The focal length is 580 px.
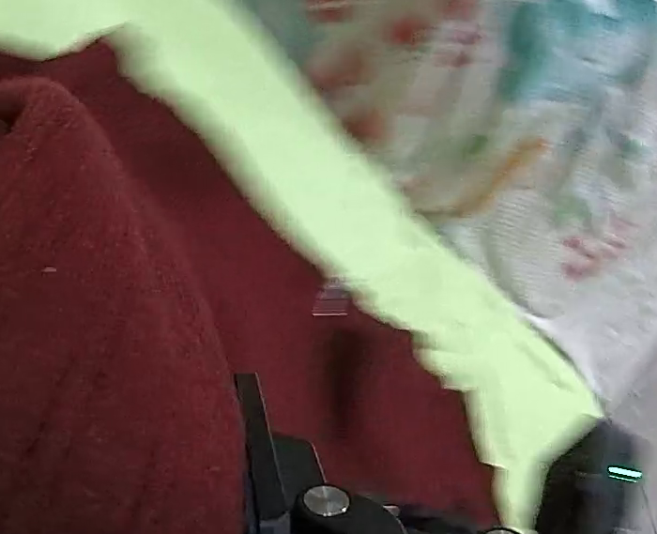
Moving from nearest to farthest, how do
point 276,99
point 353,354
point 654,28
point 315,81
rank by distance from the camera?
point 353,354 → point 276,99 → point 315,81 → point 654,28

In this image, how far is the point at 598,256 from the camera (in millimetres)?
742

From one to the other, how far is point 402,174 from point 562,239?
277 millimetres

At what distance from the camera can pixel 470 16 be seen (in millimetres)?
438

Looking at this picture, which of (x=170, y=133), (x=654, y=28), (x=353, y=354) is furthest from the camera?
(x=654, y=28)

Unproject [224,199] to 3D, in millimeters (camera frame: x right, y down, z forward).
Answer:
(-50, -33, 277)

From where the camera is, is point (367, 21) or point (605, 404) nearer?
point (367, 21)

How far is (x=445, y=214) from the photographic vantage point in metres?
0.59

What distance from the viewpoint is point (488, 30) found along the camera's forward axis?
0.46 metres

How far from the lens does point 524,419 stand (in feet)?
1.93

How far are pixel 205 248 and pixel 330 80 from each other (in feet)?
0.89

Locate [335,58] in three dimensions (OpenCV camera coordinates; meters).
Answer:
(0.010, -0.171, 0.457)

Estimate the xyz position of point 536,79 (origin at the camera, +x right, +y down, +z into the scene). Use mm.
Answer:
(210, -175, 516)

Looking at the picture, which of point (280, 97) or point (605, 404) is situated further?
point (605, 404)

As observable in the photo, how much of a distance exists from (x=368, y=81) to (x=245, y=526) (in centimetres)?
44.4

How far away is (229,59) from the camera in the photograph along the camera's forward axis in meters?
0.38

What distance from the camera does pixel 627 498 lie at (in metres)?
0.22

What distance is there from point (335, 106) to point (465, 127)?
12.8 centimetres

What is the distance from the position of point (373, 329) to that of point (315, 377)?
0.239 ft

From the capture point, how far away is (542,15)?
1.543 ft

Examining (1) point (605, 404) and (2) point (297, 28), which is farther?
(1) point (605, 404)

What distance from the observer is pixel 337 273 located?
0.40 meters

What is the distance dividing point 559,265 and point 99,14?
2.068 feet
